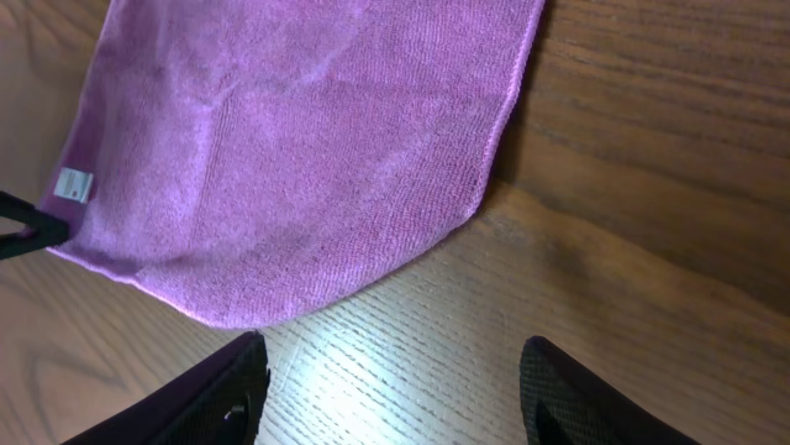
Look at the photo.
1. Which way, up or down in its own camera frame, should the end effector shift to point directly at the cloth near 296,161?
Up
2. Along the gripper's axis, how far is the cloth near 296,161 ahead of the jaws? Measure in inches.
5.4 inches
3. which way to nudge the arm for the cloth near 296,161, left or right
Left
